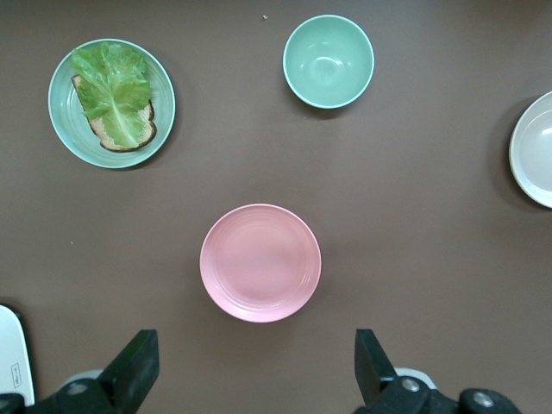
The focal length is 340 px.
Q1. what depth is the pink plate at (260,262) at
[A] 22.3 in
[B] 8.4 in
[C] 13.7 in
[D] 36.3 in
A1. [A]

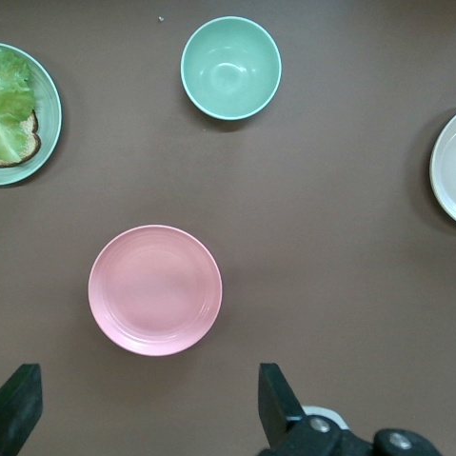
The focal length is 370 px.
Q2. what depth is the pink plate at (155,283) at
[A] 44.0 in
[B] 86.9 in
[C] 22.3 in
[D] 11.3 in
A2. [C]

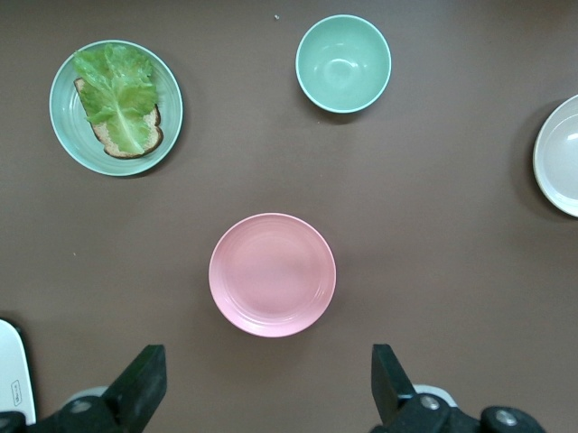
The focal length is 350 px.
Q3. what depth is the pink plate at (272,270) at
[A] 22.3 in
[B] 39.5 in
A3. [A]

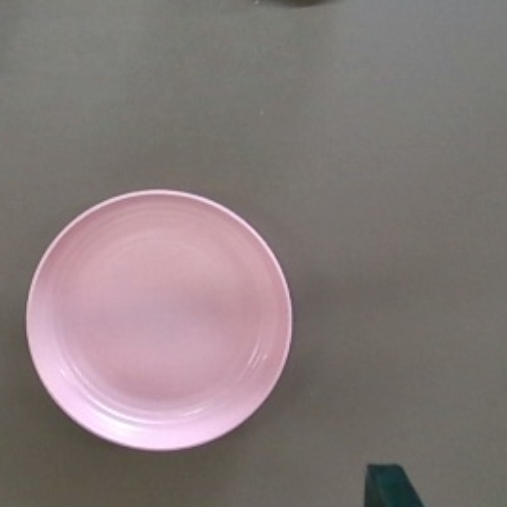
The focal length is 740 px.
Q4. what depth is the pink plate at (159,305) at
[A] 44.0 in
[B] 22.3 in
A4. [B]

